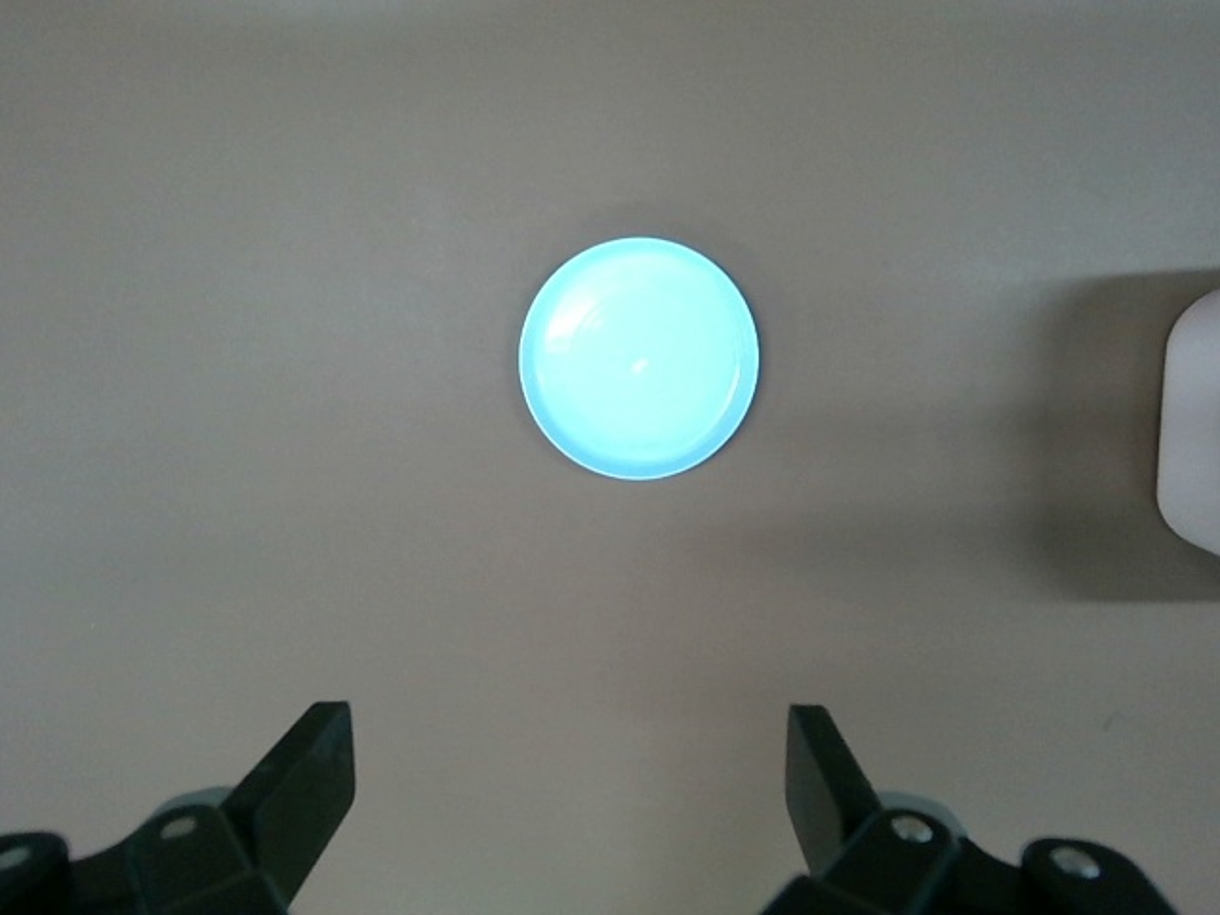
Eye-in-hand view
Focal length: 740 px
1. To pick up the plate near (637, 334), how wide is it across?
I'd estimate 18.4 centimetres.
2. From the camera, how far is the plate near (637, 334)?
I'd estimate 58.0 centimetres.
